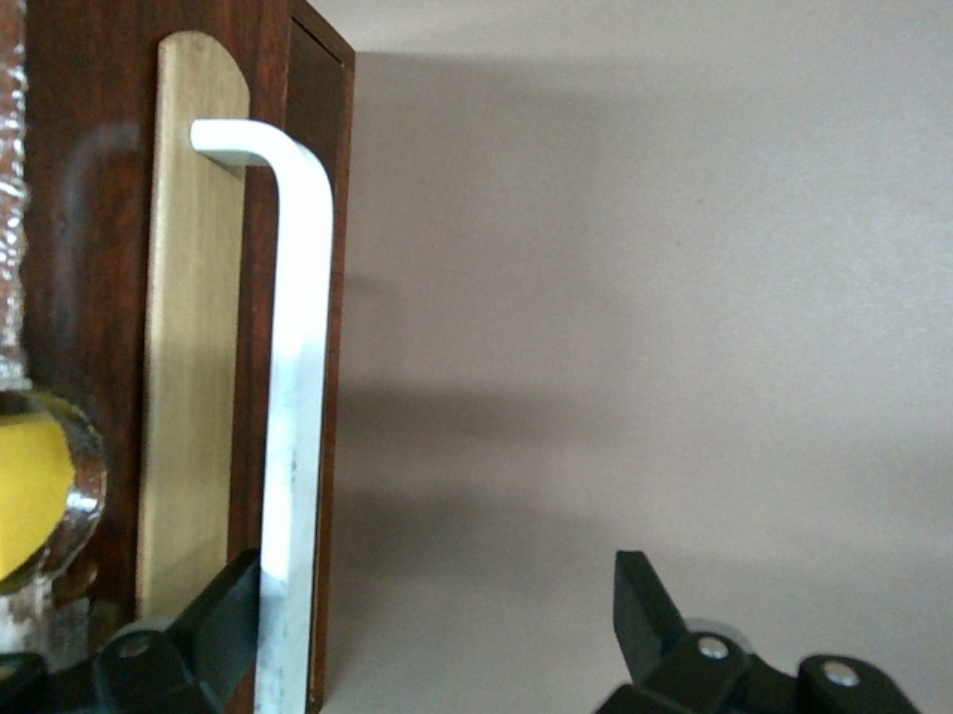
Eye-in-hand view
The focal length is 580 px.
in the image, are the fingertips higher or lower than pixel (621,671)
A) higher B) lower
A
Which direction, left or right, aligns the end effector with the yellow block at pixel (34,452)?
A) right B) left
B
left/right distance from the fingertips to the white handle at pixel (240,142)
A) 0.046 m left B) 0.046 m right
A
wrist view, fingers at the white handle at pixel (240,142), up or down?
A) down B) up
B
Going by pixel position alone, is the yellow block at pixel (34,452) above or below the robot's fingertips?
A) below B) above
B
